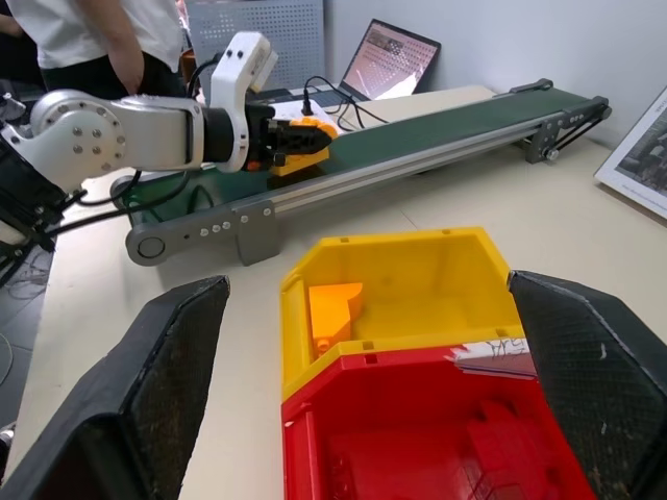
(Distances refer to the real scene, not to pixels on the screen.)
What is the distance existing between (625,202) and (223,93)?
21.44 inches

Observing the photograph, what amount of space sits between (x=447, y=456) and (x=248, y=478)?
134mm

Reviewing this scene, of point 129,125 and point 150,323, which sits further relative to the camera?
point 129,125

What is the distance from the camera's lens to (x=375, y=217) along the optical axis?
516 mm

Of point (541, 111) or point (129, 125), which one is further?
point (541, 111)

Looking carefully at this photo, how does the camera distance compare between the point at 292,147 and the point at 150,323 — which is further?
the point at 292,147

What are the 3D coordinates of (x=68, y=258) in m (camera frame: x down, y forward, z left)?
(0.010, 0.451, 0.287)

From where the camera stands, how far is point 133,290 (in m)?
0.41

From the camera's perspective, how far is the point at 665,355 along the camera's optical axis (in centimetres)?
6.2

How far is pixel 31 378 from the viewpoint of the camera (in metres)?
0.34

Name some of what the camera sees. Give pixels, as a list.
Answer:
- person (95, 42)

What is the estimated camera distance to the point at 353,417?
0.897ft

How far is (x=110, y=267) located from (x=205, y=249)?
0.10 meters

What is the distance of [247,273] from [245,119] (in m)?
0.16

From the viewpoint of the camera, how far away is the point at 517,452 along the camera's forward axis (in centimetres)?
24.6

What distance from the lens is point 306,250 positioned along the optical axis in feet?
1.52

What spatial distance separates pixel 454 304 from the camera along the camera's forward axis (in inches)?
15.31

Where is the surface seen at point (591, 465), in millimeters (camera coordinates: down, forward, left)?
(38, 71, -46)
